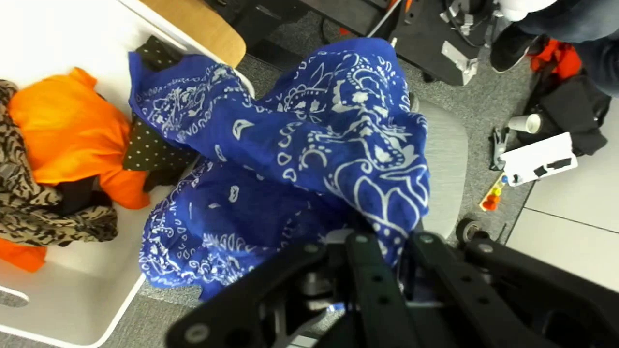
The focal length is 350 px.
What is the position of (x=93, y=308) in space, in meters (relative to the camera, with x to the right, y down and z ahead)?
(-0.293, 0.179, 0.477)

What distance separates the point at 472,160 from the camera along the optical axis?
171.1cm

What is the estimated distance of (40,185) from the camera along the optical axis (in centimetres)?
44.1

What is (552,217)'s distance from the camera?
1731 millimetres

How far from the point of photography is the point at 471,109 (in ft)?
5.402

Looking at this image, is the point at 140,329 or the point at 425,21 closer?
the point at 425,21

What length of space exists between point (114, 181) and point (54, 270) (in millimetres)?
154

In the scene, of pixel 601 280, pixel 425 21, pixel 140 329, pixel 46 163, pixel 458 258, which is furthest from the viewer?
pixel 601 280

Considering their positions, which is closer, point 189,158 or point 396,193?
point 396,193

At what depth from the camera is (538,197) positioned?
1830mm

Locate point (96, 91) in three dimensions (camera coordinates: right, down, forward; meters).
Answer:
(-0.300, -0.118, 0.497)

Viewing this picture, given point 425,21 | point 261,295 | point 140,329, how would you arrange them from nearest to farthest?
point 261,295 → point 425,21 → point 140,329

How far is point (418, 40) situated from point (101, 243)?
587 mm

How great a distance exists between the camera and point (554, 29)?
94.6 centimetres

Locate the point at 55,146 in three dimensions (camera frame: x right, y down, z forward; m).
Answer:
(-0.320, -0.037, 0.445)

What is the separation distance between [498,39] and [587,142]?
756 millimetres

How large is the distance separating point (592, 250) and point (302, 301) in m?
1.868

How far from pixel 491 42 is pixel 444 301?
58.09 inches

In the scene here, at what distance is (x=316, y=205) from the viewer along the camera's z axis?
0.518 ft

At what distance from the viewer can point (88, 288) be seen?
512 millimetres

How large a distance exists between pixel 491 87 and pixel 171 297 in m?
1.640

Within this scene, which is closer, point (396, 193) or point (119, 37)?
point (396, 193)

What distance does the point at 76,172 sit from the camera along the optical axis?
0.450m
